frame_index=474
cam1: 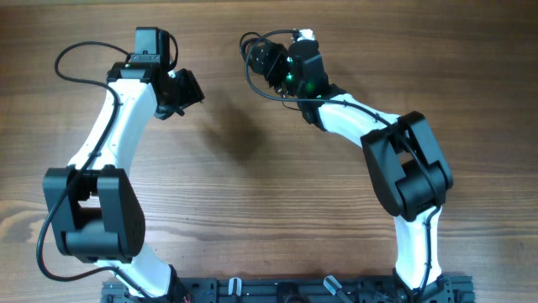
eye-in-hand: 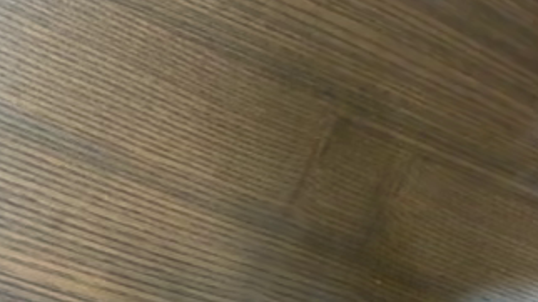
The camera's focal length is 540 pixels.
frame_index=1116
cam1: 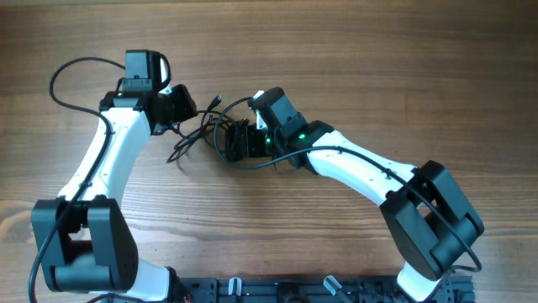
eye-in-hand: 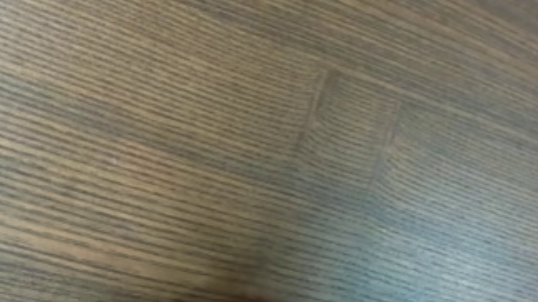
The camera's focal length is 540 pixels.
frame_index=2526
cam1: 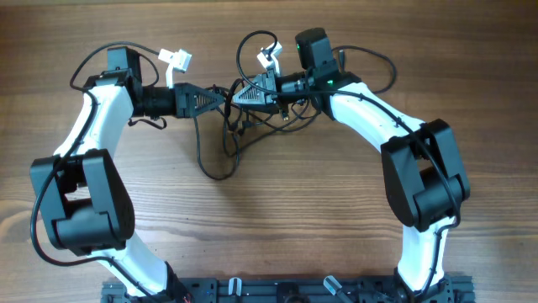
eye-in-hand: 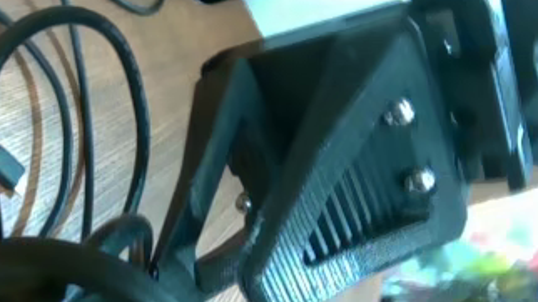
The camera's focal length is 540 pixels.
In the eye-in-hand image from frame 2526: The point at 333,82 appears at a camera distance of 137mm.
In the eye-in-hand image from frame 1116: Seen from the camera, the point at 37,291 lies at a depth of 175mm.
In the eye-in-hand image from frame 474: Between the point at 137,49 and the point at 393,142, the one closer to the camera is the point at 137,49.
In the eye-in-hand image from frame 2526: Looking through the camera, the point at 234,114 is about 165mm away.
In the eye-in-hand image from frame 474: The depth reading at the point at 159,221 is 188mm.
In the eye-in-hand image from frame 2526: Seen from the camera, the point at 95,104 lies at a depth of 360mm.
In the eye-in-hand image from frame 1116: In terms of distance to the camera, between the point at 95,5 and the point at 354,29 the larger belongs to the point at 354,29.
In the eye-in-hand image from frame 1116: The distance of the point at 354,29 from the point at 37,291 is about 152mm.
